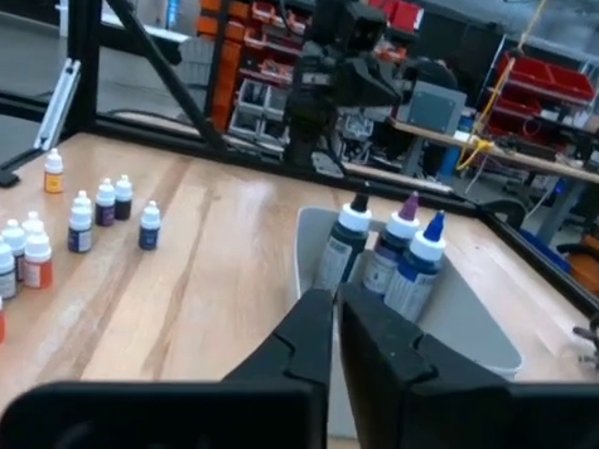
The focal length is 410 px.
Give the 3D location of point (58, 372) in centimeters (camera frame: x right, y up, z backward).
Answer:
(-15.1, -9.3, -25.2)

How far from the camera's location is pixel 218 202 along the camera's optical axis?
54.4 cm

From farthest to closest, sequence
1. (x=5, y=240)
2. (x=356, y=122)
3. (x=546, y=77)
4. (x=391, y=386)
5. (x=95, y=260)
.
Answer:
1. (x=546, y=77)
2. (x=356, y=122)
3. (x=95, y=260)
4. (x=5, y=240)
5. (x=391, y=386)

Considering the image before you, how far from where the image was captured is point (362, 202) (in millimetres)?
357

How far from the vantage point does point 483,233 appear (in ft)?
2.33

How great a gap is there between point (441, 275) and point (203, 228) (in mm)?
262

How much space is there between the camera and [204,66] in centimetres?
244.4

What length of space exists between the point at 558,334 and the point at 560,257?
2.51 m

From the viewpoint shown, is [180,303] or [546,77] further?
[546,77]

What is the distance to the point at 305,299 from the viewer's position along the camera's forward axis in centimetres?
9.2

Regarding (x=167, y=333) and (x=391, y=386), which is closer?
(x=391, y=386)

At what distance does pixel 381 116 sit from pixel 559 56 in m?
3.57

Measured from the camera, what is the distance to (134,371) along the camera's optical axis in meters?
0.27

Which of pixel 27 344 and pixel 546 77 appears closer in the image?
pixel 27 344

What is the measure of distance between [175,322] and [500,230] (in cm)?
60.5

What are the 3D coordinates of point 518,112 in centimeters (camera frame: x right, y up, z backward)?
(220.4, 112.2, -412.7)

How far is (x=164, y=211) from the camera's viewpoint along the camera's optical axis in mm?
482

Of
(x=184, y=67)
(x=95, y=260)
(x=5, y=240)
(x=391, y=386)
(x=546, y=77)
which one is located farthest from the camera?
(x=546, y=77)

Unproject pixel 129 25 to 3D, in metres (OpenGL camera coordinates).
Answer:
(-0.248, 0.289, -0.592)

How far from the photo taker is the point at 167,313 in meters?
0.33

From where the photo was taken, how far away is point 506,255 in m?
0.64

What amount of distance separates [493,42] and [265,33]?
3265 millimetres

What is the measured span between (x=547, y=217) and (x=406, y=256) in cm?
303.9
